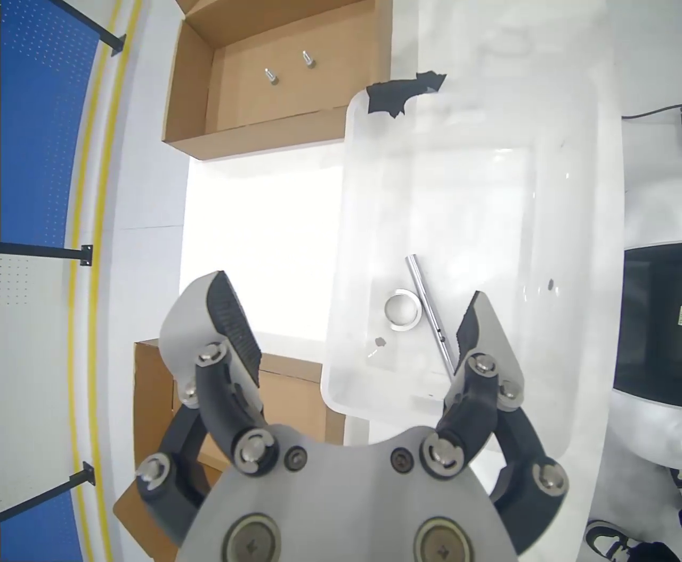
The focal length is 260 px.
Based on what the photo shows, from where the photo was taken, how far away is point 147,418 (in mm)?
394

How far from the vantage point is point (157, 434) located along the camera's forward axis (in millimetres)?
409

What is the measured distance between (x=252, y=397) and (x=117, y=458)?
2016 millimetres

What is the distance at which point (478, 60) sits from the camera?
0.273 meters

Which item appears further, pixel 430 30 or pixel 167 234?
pixel 167 234

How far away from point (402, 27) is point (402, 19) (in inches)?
0.51

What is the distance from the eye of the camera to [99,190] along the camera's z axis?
1.457 metres

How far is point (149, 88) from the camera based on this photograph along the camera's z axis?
54.83 inches

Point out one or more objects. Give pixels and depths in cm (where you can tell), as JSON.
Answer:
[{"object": "rod", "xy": [429, 314], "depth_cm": 29.0}, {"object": "clear tray", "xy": [470, 213]}, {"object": "ring", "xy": [402, 310]}]

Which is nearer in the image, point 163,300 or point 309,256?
point 309,256

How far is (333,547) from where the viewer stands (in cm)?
4.7

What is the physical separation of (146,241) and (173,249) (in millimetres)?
222

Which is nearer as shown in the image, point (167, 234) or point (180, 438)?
point (180, 438)

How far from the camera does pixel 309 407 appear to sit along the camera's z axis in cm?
33.9

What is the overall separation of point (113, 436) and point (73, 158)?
1.664 meters

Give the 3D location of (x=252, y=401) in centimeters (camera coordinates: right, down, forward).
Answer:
(-2.8, 3.9, 8.3)

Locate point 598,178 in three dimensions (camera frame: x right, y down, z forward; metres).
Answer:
(0.258, -0.104, 0.234)

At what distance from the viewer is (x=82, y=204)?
1.467 meters
